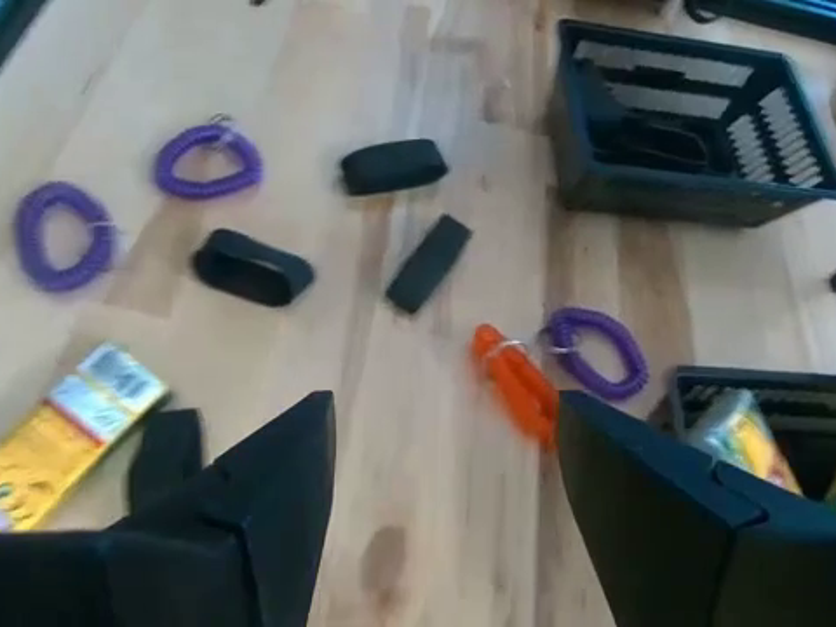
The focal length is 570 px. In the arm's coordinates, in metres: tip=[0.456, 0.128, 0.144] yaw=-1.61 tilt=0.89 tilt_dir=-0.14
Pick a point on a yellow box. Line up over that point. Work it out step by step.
Yellow box: at (33, 443)
Spot straight below the gripper: (384, 532)
Gap right in the image: about -0.137 m
Gap up in the image: about 0.025 m
Image right, in the arm's axes = (cos(yaw), sin(yaw)) = (cos(-1.61), sin(-1.61)) = (-0.039, -0.999)
Image up, in the arm's axes = (-sin(yaw), cos(yaw)) = (0.999, -0.039)
Move = gap right * image right + gap up * image up = -0.137 * (-0.039, -0.999) + 0.025 * (0.999, -0.039) = (0.030, 0.136) m
Goal = tip + move = (0.456, 0.128) + (0.030, 0.136) = (0.486, 0.264) m
Distance to move = sqrt(0.030^2 + 0.136^2) = 0.139 m
Lined up already (within 0.02 m)? 0.139 >= 0.02, so no
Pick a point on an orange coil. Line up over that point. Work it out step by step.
Orange coil: at (512, 384)
Spot straight below the gripper: (384, 532)
Gap right in the image: about 0.057 m
Gap up in the image: about 0.065 m
Image right, in the arm's axes = (cos(yaw), sin(yaw)) = (cos(-1.61), sin(-1.61)) = (-0.039, -0.999)
Image up, in the arm's axes = (-sin(yaw), cos(yaw)) = (0.999, -0.039)
Move = gap right * image right + gap up * image up = 0.057 * (-0.039, -0.999) + 0.065 * (0.999, -0.039) = (0.063, -0.059) m
Goal = tip + move = (0.456, 0.128) + (0.063, -0.059) = (0.519, 0.069) m
Distance to move = sqrt(0.063^2 + (-0.059)^2) = 0.086 m
Lined up already (within 0.02 m)? 0.086 >= 0.02, so no
